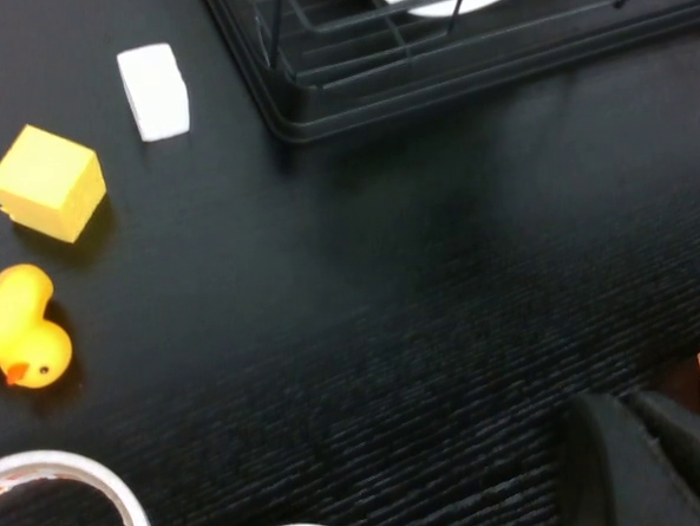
Input: What is the direct line distance between the surface at (118, 63) and the surface at (149, 108)? In centimeters, please. Return JSON.
Output: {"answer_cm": 3.2}
Input: How far is the surface at (309, 186) from where the picture was taken? In centimeters, please. Return JSON.
Output: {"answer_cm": 41.1}
Input: Give the depth of the surface at (198, 320) relative to the camera. In centimeters, please. Return JSON.
Output: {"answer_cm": 36.4}
Input: Say the depth of the surface at (149, 108). In centimeters, please. Return JSON.
Output: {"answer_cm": 38.7}
Input: If you measured from the camera, would the surface at (167, 427) or the surface at (27, 36) be closer? Return JSON.
Output: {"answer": "surface at (167, 427)"}
Input: Can you tell if the surface at (118, 63) is more than 20 centimetres away from the camera? Return JSON.
Output: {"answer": true}
Input: Range to the surface at (383, 72)? In centimeters, please. Return JSON.
Output: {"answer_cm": 43.0}
Input: What is the Euclidean distance between the surface at (27, 36) and the surface at (167, 427)? In centimeters, please. Return JSON.
Output: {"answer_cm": 26.0}
